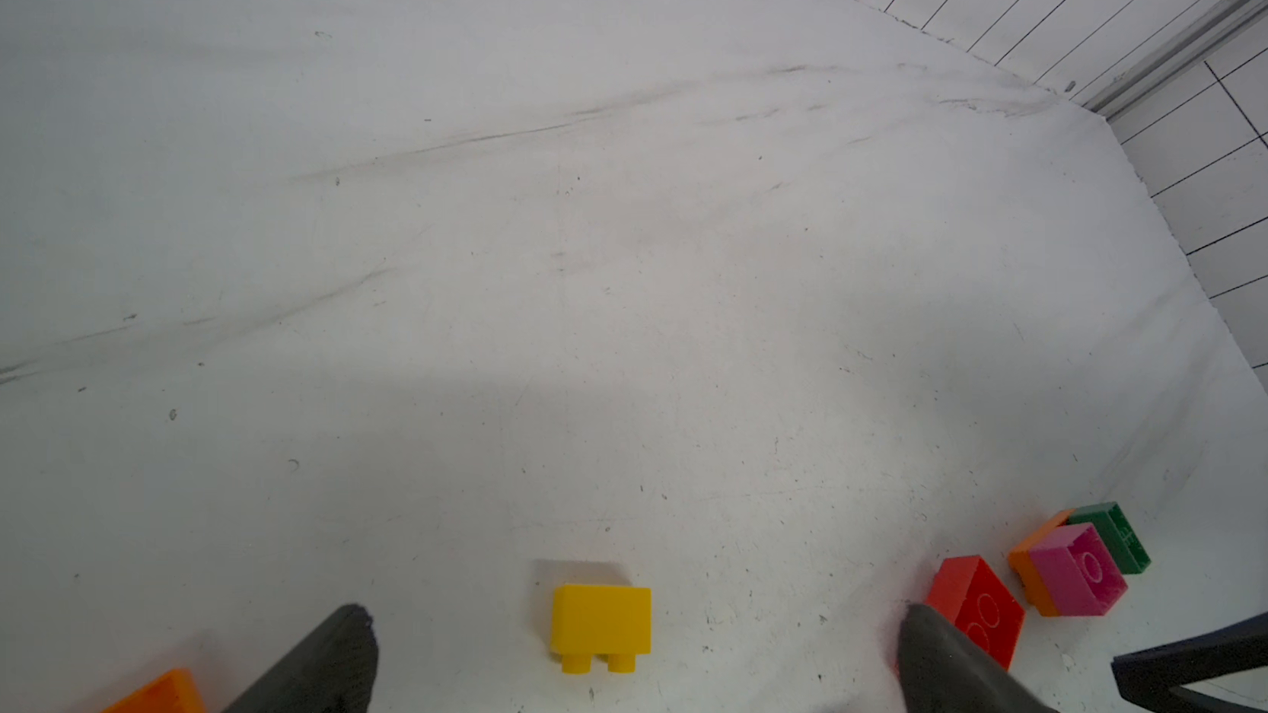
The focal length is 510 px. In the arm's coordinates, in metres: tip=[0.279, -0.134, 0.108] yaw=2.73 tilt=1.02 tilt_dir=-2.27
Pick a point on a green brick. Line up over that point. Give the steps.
Green brick: pixel (1106, 517)
Going straight down, the gripper lands at: (515, 629)
Error right in the picture ≈ 0.299 m
Error up in the picture ≈ 0.048 m
Picture right, in the arm's axes = (cos(yaw), sin(yaw)) = (cos(2.73), sin(2.73)) = (-0.916, 0.400)
Picture up, in the arm's axes = (-sin(yaw), cos(yaw)) = (-0.400, -0.916)
Move = error right × picture right + error up × picture up = 0.299 × (-0.916, 0.400) + 0.048 × (-0.400, -0.916) = (-0.293, 0.076) m
Goal = tip + move = (0.279, -0.134) + (-0.293, 0.076) = (-0.014, -0.058) m
Distance to move = √((-0.293)² + 0.076²) = 0.303 m
Lined up before the move (within 0.02 m)? 0.303 ≥ 0.02, so no
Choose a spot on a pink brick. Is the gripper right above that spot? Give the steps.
Pink brick: pixel (1075, 565)
Going straight down, the gripper lands at: (515, 629)
Error right in the picture ≈ 0.258 m
Error up in the picture ≈ 0.024 m
Picture right, in the arm's axes = (cos(yaw), sin(yaw)) = (cos(2.73), sin(2.73)) = (-0.916, 0.400)
Picture up, in the arm's axes = (-sin(yaw), cos(yaw)) = (-0.400, -0.916)
Move = error right × picture right + error up × picture up = 0.258 × (-0.916, 0.400) + 0.024 × (-0.400, -0.916) = (-0.246, 0.081) m
Goal = tip + move = (0.279, -0.134) + (-0.246, 0.081) = (0.033, -0.053) m
Distance to move = √((-0.246)² + 0.081²) = 0.259 m
Lined up (within 0.02 m)? 0.259 ≥ 0.02, so no
